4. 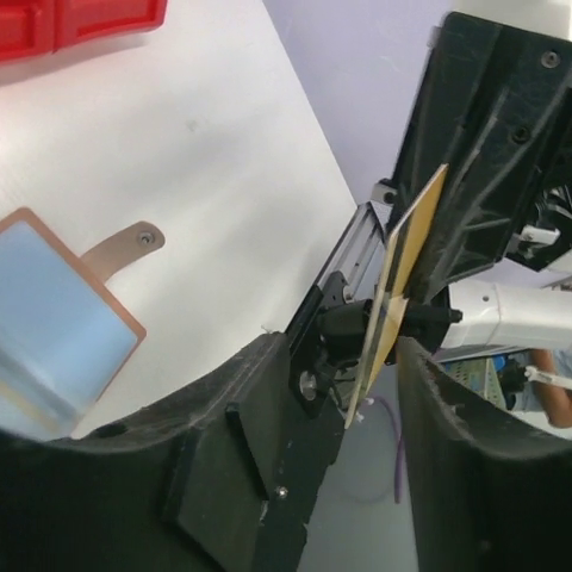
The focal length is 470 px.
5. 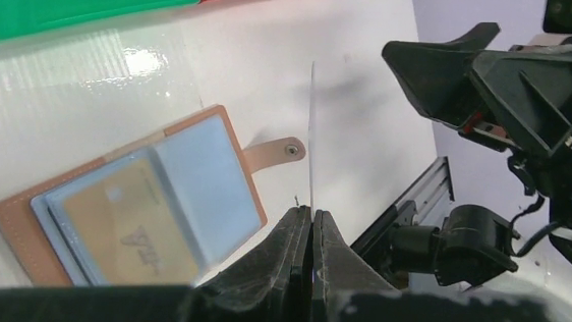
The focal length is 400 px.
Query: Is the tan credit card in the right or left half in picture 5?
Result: left
